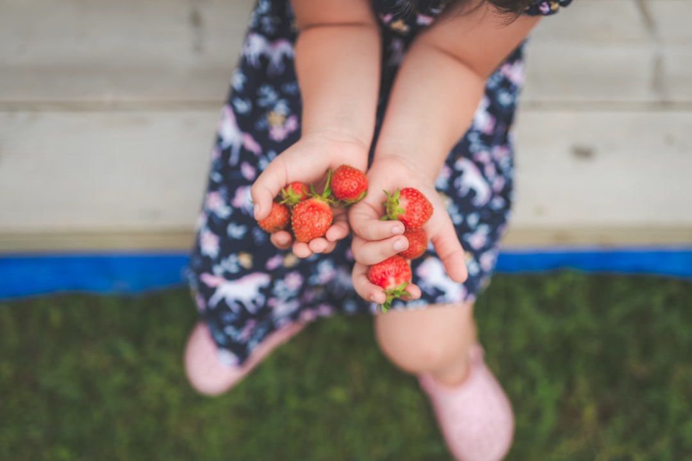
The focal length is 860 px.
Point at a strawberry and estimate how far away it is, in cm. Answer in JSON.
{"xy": [313, 215], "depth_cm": 57.1}
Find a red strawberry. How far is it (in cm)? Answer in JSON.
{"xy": [391, 278], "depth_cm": 57.5}
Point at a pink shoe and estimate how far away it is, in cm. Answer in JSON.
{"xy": [219, 372], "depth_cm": 80.5}
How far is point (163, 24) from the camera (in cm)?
83.6
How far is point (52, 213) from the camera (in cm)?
77.1
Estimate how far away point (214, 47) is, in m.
0.828
